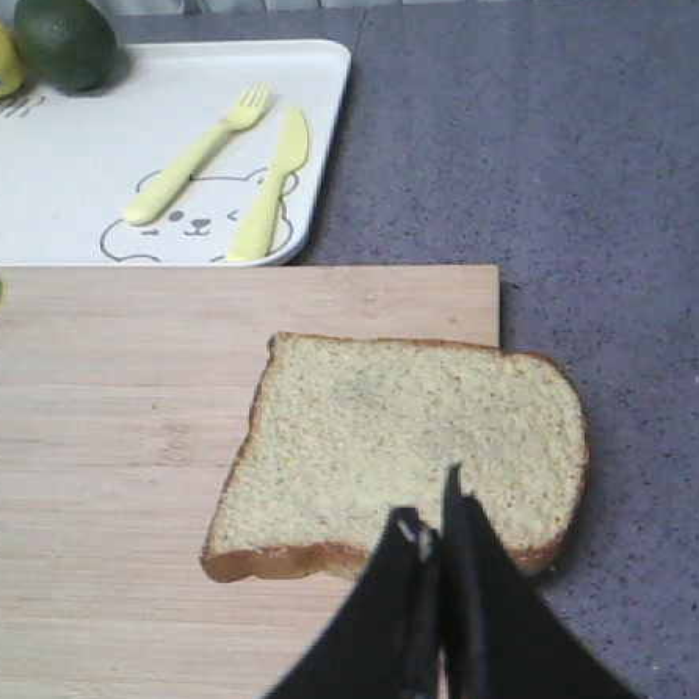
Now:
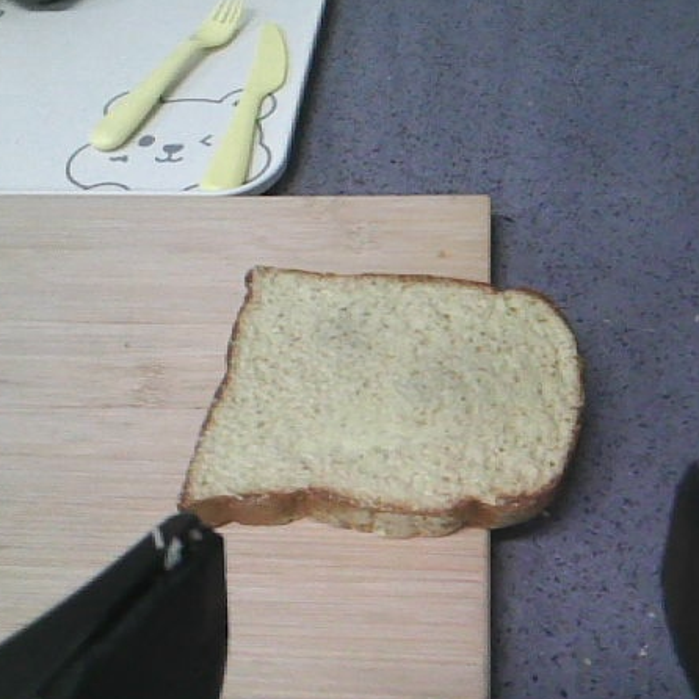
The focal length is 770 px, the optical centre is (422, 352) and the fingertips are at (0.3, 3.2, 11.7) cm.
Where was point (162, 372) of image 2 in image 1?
[187, 432]
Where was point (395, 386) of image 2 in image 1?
[409, 444]
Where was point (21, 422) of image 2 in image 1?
[52, 480]
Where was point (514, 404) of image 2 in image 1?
[521, 462]
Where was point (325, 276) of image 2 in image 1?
[343, 341]
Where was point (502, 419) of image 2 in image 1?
[510, 476]
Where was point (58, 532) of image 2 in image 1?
[83, 584]
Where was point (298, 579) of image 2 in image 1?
[313, 630]
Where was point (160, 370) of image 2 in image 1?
[185, 430]
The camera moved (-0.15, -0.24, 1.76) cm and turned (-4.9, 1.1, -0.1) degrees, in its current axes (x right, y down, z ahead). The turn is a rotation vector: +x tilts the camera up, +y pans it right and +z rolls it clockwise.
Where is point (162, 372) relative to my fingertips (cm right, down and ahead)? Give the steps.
Match in image 1: (187, 432)
Lens distortion: small
With the camera's turn undone = (187, 432) rotated by (4.9, -1.1, 0.1) degrees = (172, 366)
Shift in x = 172 − 162 = 10 px
Pixels from centre = 172 − 422 = -250 px
Depth = (focal length × move right − pixels from centre × move ahead) ÷ shift = (770 × (-0.15) − (-250) × 1.76) ÷ 10 = (-115.5 − (-440)) ÷ 10 = 324.5 ÷ 10 = 32.5 cm
Right of the camera = (x − centre x) × depth ÷ focal length = (162 − 422) × 32.5 ÷ 770 = -11.0 cm
Down from the camera = (y − centre y) × depth ÷ focal length = (372 − 352) × 32.5 ÷ 770 = 0.8 cm
From the fingertips = (right, down, depth) − fingertips = (-11.0, 0.8, 32.5) − (0.3, 3.2, 11.7) = (-11.3, -2.4, 20.8) cm
Would the fingertips close on that exact spot? no
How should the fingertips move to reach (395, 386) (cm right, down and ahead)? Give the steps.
Match in image 1: (409, 444)
Lens distortion: small
With the camera's turn undone = (409, 444) rotated by (4.9, -1.1, 0.1) degrees = (394, 378)
Shift in y = 378 − 386 = -8 px, too small to triangulate
Depth by eye ≈ 29.3 cm
Right of the camera = (x − centre x) × depth ÷ focal length = (395 − 422) × 29.3 ÷ 770 = -1.0 cm
Down from the camera = (y − centre y) × depth ÷ focal length = (386 − 352) × 29.3 ÷ 770 = 1.3 cm
From the fingertips = (right, down, depth) − fingertips = (-1.0, 1.3, 29.3) − (0.3, 3.2, 11.7) = (-1.3, -1.9, 17.6) cm
Would the fingertips close on that exact spot? no
